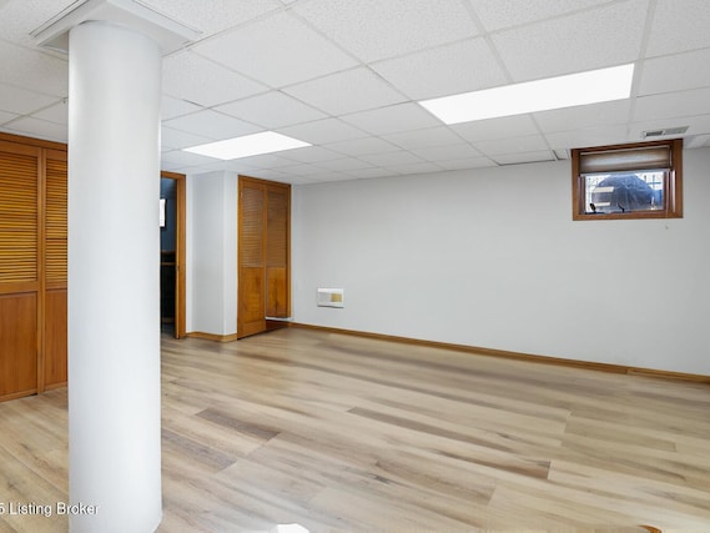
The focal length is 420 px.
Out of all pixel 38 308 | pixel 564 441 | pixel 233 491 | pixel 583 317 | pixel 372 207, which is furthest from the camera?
pixel 372 207

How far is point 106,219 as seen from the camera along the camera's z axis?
70.7 inches

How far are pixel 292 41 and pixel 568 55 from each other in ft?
4.85

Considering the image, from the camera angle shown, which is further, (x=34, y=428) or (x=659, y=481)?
(x=34, y=428)

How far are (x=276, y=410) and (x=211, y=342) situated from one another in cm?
280

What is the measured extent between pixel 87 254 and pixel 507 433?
288 cm

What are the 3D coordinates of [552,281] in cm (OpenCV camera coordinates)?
(237, 18, 502)

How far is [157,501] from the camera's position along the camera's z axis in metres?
2.04

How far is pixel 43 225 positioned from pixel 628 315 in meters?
6.03

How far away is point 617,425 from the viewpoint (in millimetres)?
3223

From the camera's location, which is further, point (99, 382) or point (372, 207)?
point (372, 207)

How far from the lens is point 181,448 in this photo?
9.25 ft

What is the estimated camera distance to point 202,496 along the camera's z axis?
7.47ft

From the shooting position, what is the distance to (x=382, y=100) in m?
2.95

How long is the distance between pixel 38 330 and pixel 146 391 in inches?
112

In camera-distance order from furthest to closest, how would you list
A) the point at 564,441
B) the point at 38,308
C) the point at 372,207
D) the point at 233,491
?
1. the point at 372,207
2. the point at 38,308
3. the point at 564,441
4. the point at 233,491

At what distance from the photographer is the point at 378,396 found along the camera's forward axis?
3849mm

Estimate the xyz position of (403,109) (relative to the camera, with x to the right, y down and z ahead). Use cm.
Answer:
(37, -118, 314)

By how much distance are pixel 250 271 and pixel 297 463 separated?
406cm

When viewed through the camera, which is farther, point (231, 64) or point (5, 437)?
point (5, 437)

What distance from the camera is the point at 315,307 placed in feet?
22.5

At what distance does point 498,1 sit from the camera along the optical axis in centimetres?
179

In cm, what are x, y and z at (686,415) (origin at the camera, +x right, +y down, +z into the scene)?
(271, 121, 341)
